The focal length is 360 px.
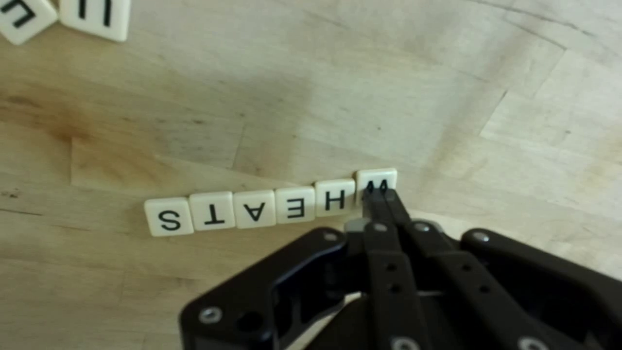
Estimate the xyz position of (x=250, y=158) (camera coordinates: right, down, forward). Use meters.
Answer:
(-0.027, -0.008, 0.153)

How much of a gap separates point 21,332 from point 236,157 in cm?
15.3

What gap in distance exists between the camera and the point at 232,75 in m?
0.133

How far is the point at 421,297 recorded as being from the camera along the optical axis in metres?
0.094

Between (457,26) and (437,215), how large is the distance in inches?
3.74

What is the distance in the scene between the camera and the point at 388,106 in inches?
5.92

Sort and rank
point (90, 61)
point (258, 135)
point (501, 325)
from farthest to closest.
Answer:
point (258, 135) > point (90, 61) > point (501, 325)

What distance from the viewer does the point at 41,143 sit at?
135mm

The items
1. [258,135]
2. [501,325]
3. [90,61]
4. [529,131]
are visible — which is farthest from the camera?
[529,131]

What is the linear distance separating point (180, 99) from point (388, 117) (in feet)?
0.278

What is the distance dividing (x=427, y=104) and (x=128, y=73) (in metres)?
0.118

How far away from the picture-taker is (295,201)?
165mm

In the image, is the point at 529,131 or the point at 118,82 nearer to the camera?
the point at 118,82

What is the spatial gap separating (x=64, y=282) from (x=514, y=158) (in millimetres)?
228

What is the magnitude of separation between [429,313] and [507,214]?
135 mm

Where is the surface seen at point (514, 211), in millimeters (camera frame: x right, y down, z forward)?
(111, 19, 197)

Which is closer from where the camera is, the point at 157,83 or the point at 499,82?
the point at 157,83

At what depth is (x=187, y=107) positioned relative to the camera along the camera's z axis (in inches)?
5.38

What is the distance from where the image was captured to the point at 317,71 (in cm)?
13.7

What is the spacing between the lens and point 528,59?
5.87 inches

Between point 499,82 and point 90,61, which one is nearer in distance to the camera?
point 90,61

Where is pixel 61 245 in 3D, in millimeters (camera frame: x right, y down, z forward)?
(-114, 31, 161)

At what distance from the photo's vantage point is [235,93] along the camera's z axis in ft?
0.449
